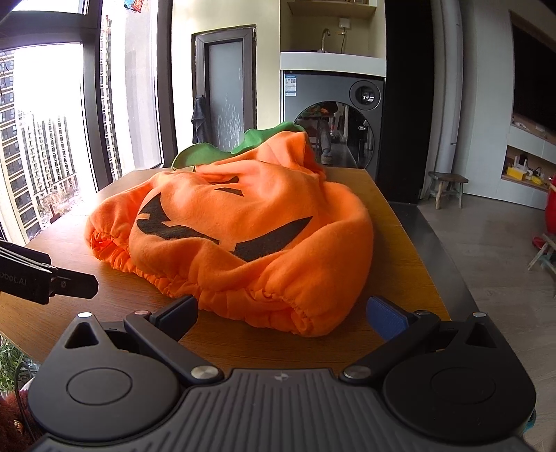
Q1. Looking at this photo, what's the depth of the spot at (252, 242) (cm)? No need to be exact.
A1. approximately 26 centimeters

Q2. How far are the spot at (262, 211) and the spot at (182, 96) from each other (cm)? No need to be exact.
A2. approximately 173 centimeters

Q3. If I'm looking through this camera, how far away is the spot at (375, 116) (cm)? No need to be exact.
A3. approximately 142 centimeters

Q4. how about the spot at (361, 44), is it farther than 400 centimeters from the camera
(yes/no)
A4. no

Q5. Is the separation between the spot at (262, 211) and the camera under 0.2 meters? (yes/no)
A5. no

